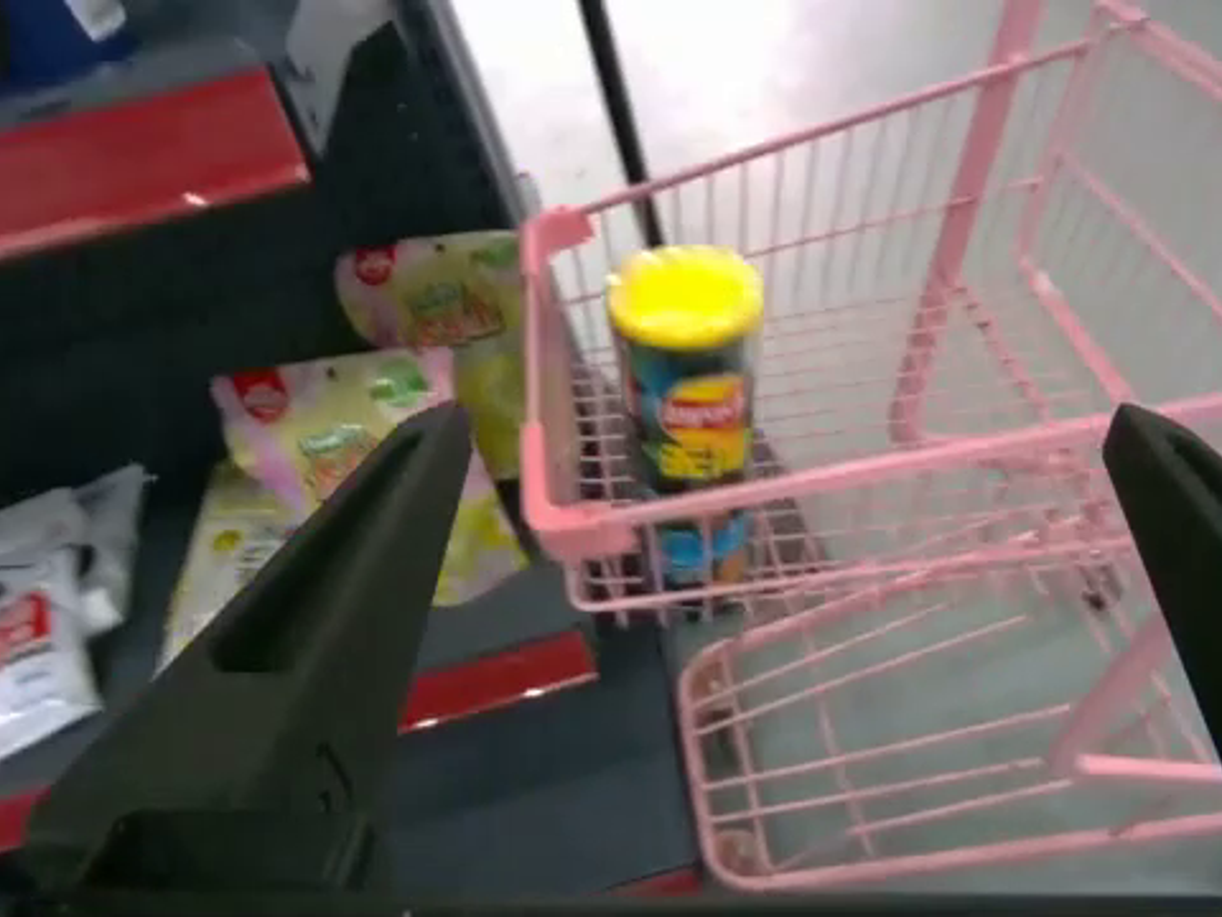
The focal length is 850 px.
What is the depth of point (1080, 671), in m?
1.035
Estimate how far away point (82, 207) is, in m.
0.334
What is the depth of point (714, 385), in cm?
38.4
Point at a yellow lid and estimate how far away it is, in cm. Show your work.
Pixel: (686, 289)
Opposite edges: (609, 299), (762, 299)
Span in pixels = 762 - 609 = 153 px
True span ≈ 6.8 cm
Depth = focal length × true span / span in pixels = 850 × 6.8 / 153 = 37.8 cm
